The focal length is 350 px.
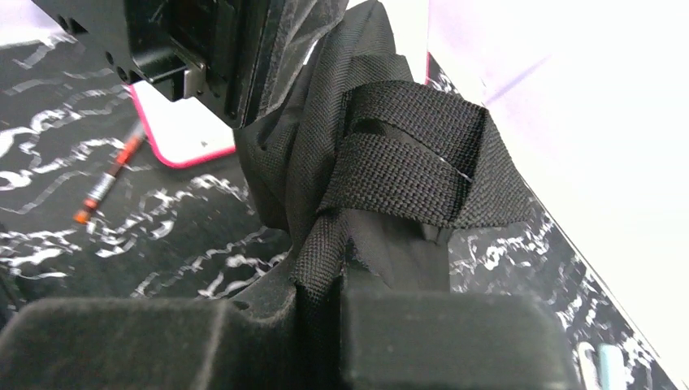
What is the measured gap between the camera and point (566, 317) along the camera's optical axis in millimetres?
582

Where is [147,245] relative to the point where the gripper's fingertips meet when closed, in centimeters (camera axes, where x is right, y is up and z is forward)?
(-21.1, -3.5, 23.8)

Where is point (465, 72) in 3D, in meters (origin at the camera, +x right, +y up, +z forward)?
(0.234, 0.244, 0.680)

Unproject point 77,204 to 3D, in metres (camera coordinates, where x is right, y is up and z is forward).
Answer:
(-0.288, -0.006, 0.375)

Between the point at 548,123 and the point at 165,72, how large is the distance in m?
0.665

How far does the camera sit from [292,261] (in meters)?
0.105

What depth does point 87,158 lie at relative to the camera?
1.294 feet

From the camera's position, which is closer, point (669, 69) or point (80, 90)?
point (80, 90)

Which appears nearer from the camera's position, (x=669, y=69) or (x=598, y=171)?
(x=669, y=69)

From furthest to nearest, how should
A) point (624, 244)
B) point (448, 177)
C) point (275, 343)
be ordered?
point (624, 244) > point (448, 177) > point (275, 343)

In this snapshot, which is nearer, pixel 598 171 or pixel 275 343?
pixel 275 343

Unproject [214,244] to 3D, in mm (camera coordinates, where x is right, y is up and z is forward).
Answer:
(-155, -55, 414)

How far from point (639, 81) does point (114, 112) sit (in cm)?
70.4

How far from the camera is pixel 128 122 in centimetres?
42.5

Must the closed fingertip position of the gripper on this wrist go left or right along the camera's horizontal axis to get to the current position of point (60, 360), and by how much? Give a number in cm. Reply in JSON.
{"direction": "left", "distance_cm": 1.7}

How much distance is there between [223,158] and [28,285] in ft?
0.767

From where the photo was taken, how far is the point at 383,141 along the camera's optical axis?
102 millimetres

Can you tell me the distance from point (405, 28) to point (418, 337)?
0.553 m

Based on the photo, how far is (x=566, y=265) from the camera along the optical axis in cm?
62.5

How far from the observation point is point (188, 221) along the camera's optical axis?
413 mm

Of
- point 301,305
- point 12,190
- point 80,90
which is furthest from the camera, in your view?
point 80,90

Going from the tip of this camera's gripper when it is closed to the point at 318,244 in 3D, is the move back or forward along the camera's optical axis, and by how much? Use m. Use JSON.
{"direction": "back", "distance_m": 0.046}

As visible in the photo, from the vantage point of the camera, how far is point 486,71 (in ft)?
2.131

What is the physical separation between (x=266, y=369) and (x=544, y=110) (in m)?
0.683

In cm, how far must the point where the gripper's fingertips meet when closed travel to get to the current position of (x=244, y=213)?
31.5

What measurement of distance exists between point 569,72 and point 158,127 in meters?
0.602

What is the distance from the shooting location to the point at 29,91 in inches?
15.62
